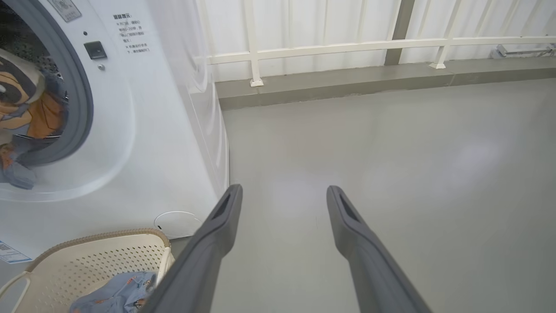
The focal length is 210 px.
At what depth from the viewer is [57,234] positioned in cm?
44.9

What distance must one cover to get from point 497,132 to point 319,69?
0.864m

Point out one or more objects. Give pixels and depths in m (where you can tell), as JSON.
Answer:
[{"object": "white railing", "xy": [347, 48], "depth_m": 1.072}, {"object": "blue label sticker", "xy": [8, 252]}]

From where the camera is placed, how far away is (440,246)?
0.495 m

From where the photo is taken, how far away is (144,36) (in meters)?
0.258

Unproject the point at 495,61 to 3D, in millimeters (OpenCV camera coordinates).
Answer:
(1319, -565, 1222)

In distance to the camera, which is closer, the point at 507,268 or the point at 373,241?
the point at 373,241

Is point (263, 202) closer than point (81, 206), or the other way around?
point (81, 206)

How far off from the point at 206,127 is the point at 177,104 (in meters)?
0.133

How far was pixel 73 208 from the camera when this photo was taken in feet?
1.342

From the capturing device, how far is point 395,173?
0.681 m

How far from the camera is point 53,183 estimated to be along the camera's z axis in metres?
0.387

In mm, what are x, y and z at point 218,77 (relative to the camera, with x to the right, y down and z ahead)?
(-303, -406, 1122)

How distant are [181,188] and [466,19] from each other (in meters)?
1.560

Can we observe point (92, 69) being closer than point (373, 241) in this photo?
No

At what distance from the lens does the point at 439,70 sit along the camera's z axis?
115.4 cm

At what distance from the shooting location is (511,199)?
58.0 centimetres

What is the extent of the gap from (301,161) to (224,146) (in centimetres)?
26.4
